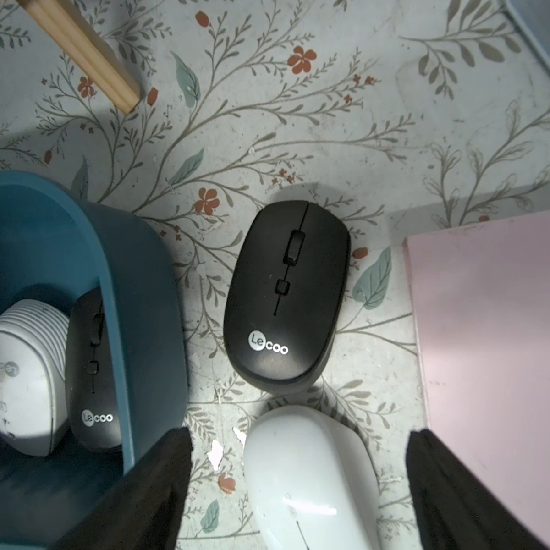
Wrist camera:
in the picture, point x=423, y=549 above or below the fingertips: below
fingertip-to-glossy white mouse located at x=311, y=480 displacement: right: 0 inches, down: 3 inches, forward: 1 inch
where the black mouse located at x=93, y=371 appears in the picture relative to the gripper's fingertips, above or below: above
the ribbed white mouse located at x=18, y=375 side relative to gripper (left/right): left
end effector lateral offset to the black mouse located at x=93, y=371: left: 5 inches
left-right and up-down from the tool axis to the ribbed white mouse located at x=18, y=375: left: 7 inches, down: 2 inches
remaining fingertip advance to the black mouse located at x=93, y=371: 3 inches
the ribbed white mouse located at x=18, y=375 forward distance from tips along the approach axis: 3 inches
